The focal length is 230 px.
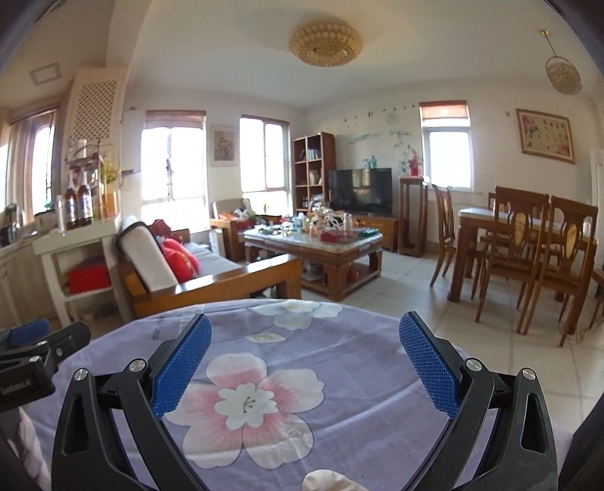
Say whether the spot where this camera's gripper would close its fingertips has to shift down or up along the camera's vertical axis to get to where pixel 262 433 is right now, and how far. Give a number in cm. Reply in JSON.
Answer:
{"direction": "down", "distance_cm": 10.0}

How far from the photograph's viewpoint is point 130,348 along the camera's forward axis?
0.224 meters

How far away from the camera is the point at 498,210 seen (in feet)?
3.569

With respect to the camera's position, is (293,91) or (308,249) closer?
(308,249)

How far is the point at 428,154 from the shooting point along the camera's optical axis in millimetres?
2864

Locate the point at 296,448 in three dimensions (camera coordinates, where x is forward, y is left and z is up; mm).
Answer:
(126, 5, -139)

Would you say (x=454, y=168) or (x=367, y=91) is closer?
(x=454, y=168)

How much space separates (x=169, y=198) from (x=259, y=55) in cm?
226.9

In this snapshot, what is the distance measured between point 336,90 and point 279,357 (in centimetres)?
417.3

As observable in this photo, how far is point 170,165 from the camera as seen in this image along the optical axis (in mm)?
2780

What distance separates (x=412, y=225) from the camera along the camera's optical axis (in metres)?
3.031

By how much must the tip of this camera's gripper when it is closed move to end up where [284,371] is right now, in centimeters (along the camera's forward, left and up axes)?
(8.4, 2.0, -8.1)

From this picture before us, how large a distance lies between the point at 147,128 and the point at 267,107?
7.209 ft

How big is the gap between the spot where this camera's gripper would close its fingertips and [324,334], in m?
0.160

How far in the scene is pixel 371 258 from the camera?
2.255 meters

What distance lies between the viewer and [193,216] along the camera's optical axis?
319.0 centimetres

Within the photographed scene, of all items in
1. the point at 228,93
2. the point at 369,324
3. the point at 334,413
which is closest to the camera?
the point at 334,413

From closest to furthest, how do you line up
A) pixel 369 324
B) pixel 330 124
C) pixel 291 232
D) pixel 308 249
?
1. pixel 369 324
2. pixel 308 249
3. pixel 291 232
4. pixel 330 124

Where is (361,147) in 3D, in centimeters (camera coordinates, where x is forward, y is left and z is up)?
(360.0, -97.7, 179.9)

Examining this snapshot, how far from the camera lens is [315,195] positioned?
4.190 m

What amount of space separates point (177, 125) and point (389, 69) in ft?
10.177

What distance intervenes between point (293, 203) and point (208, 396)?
14.581 ft

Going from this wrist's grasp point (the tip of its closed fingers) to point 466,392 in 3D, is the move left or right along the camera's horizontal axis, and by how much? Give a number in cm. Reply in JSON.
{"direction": "right", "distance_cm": 5.1}

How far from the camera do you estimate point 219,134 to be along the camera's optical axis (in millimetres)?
3190

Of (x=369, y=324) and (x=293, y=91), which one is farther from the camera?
(x=293, y=91)

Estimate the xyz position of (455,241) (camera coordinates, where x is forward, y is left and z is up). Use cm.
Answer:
(182.0, -138.7, 11.9)

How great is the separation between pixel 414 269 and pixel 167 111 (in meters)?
3.910
